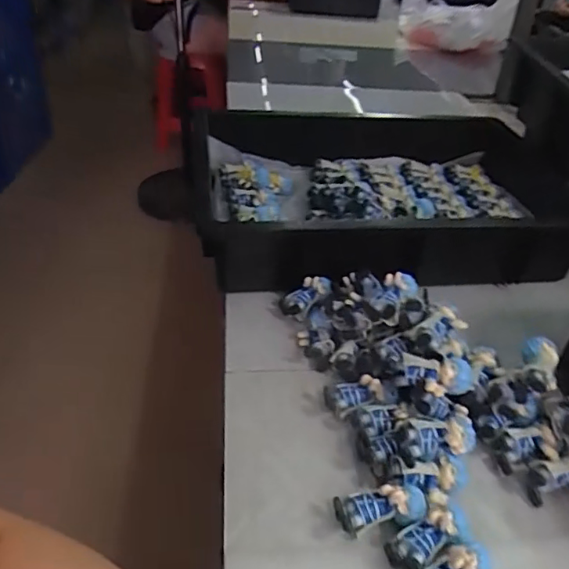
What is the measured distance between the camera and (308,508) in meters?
0.382

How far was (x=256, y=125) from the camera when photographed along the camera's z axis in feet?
2.476

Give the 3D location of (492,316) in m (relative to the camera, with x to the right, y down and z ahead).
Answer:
(0.231, 0.036, 0.587)

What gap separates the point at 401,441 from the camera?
0.389 meters

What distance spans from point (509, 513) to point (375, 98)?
43.09 inches

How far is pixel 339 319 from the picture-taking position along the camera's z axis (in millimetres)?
502

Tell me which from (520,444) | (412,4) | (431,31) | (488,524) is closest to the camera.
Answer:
(488,524)

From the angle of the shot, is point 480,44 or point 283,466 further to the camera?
point 480,44

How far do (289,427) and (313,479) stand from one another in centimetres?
5.1

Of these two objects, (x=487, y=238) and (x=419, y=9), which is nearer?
(x=487, y=238)

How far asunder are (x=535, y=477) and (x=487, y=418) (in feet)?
0.194

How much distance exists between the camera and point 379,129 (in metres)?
0.795

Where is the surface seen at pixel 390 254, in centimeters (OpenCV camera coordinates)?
(11.2, -3.1, 56.1)

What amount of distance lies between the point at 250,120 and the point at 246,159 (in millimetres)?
53

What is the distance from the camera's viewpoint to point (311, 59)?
2660mm

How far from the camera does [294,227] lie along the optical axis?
520 mm

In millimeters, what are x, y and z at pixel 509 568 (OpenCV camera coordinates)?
(147, 186, 343)

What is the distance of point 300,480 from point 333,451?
39mm

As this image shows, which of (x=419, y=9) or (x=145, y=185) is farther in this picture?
(x=145, y=185)

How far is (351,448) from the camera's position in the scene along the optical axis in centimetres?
42.7

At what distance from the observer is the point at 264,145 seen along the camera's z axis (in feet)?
2.553

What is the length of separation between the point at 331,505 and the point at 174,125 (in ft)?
8.408

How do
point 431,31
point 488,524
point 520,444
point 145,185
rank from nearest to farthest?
point 488,524
point 520,444
point 431,31
point 145,185
